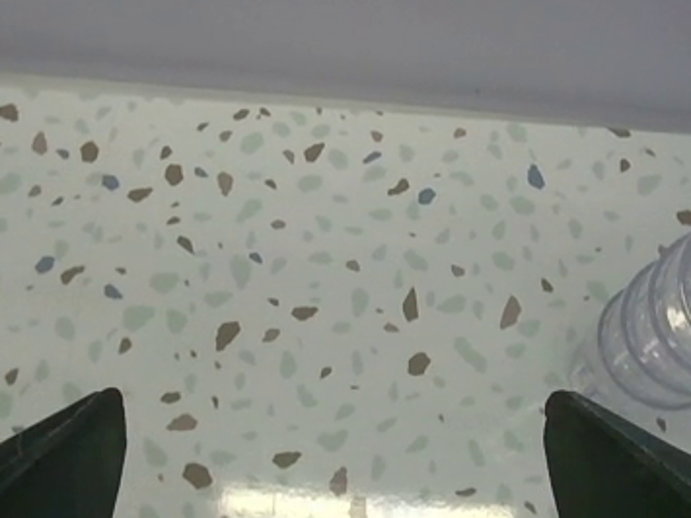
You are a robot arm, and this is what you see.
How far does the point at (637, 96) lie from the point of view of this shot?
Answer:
The point at (637, 96) sits about 0.624 m away.
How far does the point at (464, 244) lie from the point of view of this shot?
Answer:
The point at (464, 244) sits about 0.591 m away.
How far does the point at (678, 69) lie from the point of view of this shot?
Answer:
The point at (678, 69) sits about 0.591 m away.
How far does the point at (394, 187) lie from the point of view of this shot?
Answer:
The point at (394, 187) sits about 0.608 m away.
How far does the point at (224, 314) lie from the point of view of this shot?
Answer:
The point at (224, 314) sits about 0.563 m away.
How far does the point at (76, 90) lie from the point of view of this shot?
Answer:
The point at (76, 90) sits about 0.633 m away.
